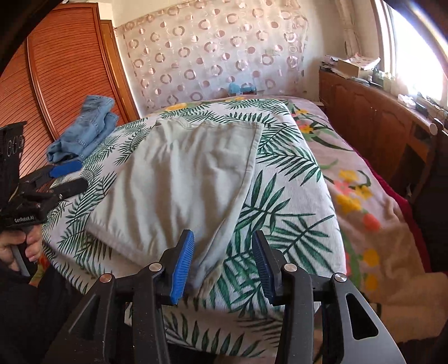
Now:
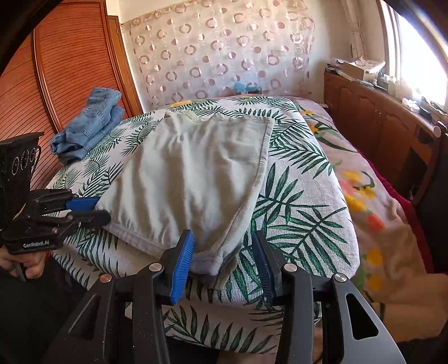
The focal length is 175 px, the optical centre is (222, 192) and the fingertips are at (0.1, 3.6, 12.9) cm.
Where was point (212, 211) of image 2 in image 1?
[197, 223]
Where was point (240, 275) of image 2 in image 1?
[224, 284]
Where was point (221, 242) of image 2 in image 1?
[203, 256]
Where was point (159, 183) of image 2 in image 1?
[148, 194]
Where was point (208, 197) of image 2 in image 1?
[194, 209]
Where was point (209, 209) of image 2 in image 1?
[194, 221]
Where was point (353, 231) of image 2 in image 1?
[340, 240]
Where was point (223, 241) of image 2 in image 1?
[205, 255]
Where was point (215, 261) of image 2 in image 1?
[197, 275]
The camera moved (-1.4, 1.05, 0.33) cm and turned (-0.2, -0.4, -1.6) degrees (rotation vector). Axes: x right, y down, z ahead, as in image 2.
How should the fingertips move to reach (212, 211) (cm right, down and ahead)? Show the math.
In image 1: (197, 223)
Lens distortion: small
Without the rotation = (197, 223) rotated by (0.2, 0.4, 1.6) degrees = (197, 222)
Disparity in x = 197 - 212 = -15 px
Pixels from centre = 197 - 222 = -25 px
Depth = (focal length · move right - pixels from centre · move ahead) / disparity = (175 · (-1.4) - (-25) · 0.33) / (-15) = (-245 - (-8.25)) / (-15) = -236.75 / (-15) = 15.8 cm
Right of the camera = (x - centre x) · depth / focal length = (212 - 222) · 15.8 / 175 = -0.9 cm
Down from the camera = (y - centre y) · depth / focal length = (211 - 192) · 15.8 / 175 = 1.7 cm
Offset = (right, down, depth) - fingertips = (-0.9, 1.7, 15.8) - (0.1, 3.6, 12.9) = (-1.0, -1.9, 2.9) cm
Between the fingers? no
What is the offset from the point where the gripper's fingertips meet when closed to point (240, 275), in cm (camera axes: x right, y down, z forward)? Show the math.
In image 1: (224, 284)
Lens distortion: too large to triangulate
Depth by eye ≈ 12.4 cm
Right of the camera ≈ 1.4 cm
Down from the camera ≈ 6.4 cm
Offset = (right, down, depth) - fingertips = (1.4, 6.4, 12.4) - (0.1, 3.6, 12.9) = (1.3, 2.8, -0.5) cm
Between the fingers? no
